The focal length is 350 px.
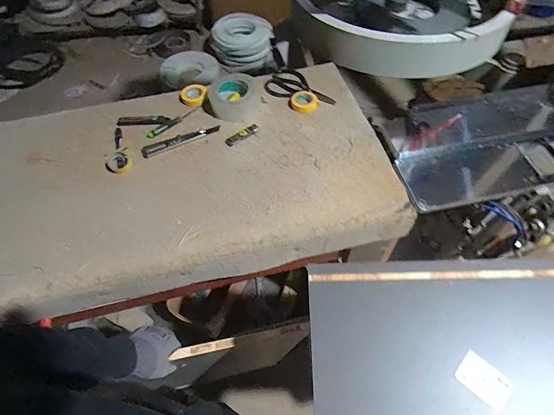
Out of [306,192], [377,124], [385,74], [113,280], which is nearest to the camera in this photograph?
[113,280]

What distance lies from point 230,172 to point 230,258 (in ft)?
0.663

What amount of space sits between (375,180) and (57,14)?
6.646 ft

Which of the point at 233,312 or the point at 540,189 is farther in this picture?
the point at 233,312

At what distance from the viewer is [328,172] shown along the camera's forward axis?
0.757 metres

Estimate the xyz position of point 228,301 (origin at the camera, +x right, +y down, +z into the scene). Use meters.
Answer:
(-0.157, 0.304, 1.116)

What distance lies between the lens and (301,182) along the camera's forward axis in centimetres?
74.7

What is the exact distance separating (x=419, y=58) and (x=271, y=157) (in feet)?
2.919

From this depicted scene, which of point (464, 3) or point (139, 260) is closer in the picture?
point (139, 260)

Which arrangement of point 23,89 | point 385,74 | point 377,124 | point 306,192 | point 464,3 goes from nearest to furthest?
point 306,192, point 377,124, point 464,3, point 385,74, point 23,89

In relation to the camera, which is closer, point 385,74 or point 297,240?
point 297,240

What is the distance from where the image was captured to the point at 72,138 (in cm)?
82.4

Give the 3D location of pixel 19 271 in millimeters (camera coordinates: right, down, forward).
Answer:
(-481, 119, 646)

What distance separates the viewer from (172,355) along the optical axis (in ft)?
2.147

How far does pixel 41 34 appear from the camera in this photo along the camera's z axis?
6.560 feet

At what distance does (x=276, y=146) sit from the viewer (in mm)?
808

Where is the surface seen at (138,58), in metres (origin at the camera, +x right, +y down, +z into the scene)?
(-1.022, -1.102, 2.556)

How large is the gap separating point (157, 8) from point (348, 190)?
7.659ft

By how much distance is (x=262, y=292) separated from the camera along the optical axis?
1.246 meters

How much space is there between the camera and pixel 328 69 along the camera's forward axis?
3.126 feet

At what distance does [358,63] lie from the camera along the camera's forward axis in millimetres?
1471

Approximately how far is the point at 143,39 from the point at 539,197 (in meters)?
2.570

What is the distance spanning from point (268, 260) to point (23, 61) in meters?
2.301
